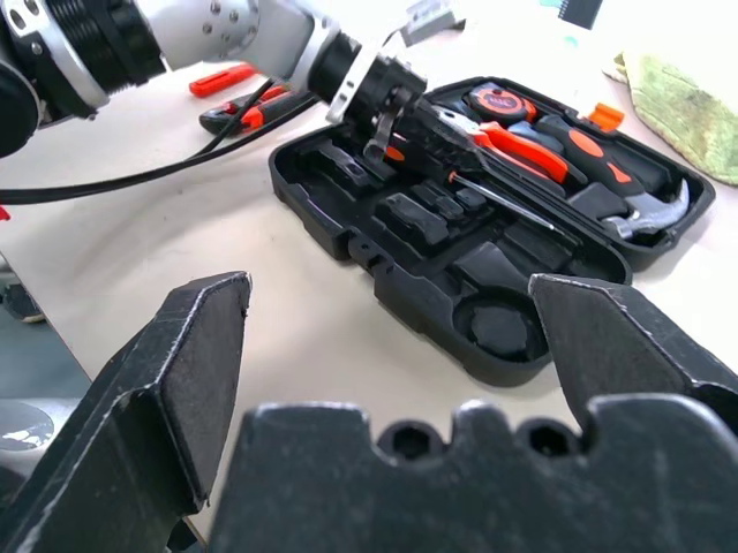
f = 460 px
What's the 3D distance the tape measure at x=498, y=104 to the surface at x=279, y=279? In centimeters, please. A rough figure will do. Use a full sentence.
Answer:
Measured in 3D, the distance from the tape measure at x=498, y=104 to the surface at x=279, y=279 is 28 centimeters.
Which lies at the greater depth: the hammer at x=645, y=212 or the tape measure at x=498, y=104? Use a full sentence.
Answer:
Of the two, the hammer at x=645, y=212 and the tape measure at x=498, y=104, the farther is the tape measure.
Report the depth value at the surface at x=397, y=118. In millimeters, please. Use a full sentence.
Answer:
Looking through the camera, the surface at x=397, y=118 is about 300 millimeters away.
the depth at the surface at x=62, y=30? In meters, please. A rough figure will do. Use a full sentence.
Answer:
Seen from the camera, the surface at x=62, y=30 lies at a depth of 0.22 meters.
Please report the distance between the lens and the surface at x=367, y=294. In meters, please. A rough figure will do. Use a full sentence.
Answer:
The estimated depth of the surface at x=367, y=294 from the camera is 0.28 meters.
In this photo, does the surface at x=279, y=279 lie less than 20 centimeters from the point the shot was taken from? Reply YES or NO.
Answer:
NO
